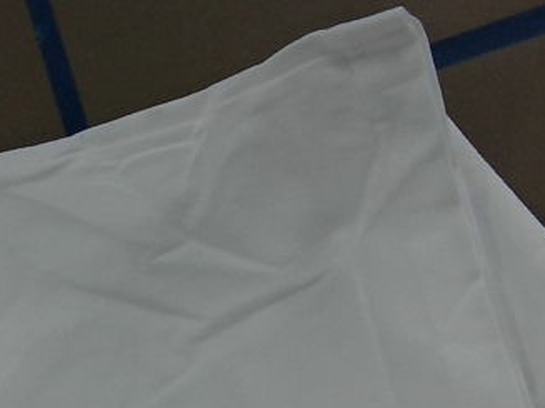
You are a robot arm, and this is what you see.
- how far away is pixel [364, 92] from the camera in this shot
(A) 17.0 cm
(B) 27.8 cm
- (B) 27.8 cm
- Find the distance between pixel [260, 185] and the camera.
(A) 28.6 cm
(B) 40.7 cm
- (A) 28.6 cm
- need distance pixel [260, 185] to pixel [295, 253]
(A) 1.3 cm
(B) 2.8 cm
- (B) 2.8 cm
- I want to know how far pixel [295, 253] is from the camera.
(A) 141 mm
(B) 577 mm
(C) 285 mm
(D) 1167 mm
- (C) 285 mm
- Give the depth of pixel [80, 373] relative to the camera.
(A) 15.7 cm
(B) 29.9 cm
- (B) 29.9 cm
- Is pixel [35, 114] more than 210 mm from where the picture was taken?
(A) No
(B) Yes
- (B) Yes
